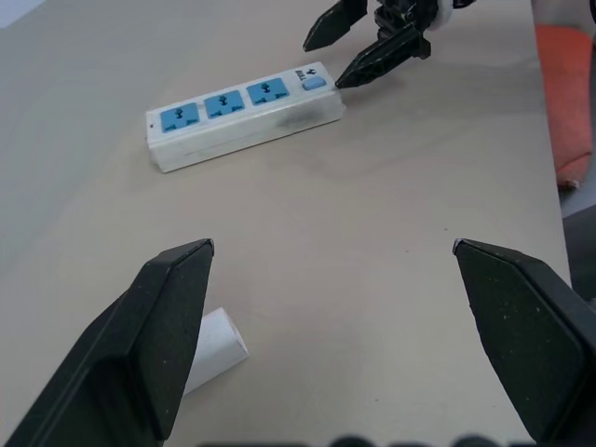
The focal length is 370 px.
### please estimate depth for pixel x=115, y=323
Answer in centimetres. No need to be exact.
6 cm

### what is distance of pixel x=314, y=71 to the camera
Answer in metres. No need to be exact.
0.34 m

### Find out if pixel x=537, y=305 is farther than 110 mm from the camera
nope

